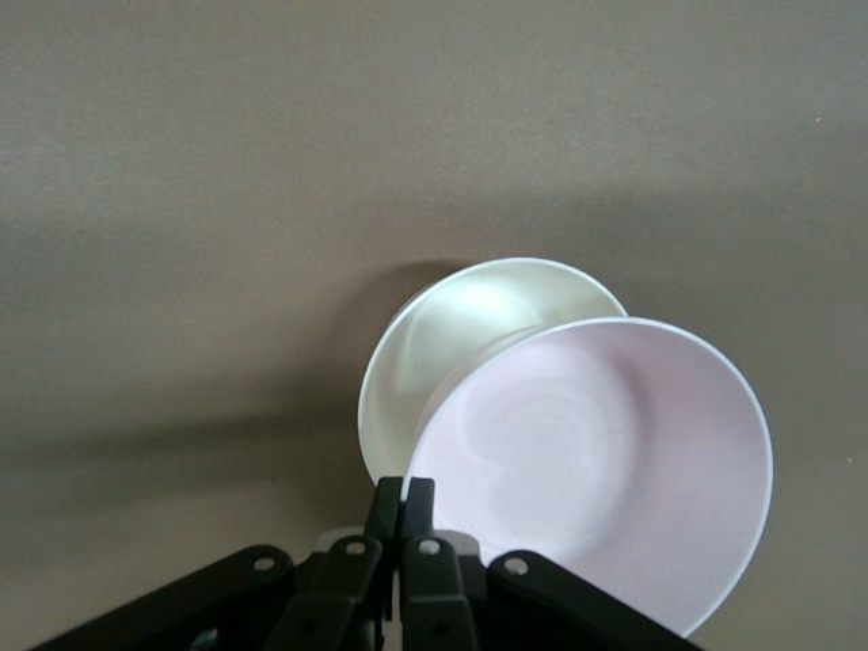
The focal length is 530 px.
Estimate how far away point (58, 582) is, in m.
0.23
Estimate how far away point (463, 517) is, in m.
0.19
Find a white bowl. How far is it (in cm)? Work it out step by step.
Pixel: (448, 341)
Edge pixels: (358, 421), (573, 268)
Apparent size = sqrt((573 - 358)**2 + (421 - 268)**2) = 264 px
Actual size ~ 11.1 cm
Depth = focal length * actual size / apparent size = 530 * 11.1 / 264 = 22.3 cm
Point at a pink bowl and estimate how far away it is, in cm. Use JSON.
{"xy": [597, 463], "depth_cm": 19.8}
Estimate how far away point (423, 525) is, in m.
0.13
